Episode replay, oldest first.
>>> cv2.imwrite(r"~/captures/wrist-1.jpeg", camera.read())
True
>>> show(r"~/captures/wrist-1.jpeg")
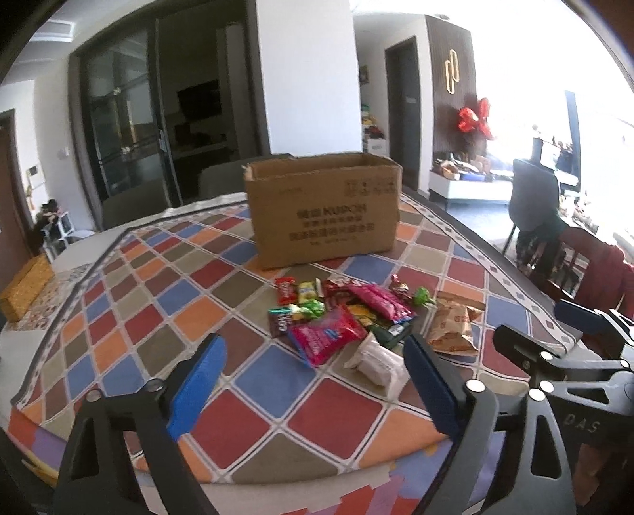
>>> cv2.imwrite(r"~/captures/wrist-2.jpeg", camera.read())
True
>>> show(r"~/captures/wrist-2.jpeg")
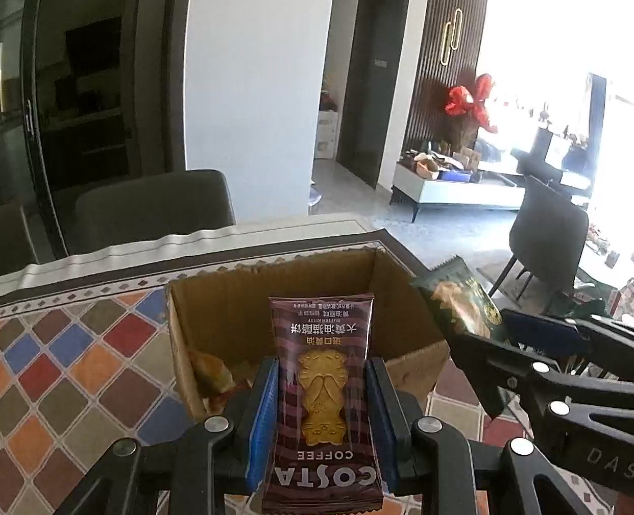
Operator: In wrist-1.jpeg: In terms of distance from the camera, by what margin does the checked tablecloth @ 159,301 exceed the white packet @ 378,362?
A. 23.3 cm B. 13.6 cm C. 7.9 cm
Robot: B
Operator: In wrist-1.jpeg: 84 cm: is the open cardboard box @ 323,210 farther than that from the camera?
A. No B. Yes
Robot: A
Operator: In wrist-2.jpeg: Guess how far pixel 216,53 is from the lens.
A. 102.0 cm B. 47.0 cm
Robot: A
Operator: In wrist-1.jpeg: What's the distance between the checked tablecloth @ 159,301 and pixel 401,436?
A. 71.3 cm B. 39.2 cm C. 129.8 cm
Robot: B
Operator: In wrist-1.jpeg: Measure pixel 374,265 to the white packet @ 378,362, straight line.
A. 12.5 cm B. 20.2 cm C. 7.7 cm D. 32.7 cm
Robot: B
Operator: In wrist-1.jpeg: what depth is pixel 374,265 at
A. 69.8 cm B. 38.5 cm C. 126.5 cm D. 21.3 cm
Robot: B
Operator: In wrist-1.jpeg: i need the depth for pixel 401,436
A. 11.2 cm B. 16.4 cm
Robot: B
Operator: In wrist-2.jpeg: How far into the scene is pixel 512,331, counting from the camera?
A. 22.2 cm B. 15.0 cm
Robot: B
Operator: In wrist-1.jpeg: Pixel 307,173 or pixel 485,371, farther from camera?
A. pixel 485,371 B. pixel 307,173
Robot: B
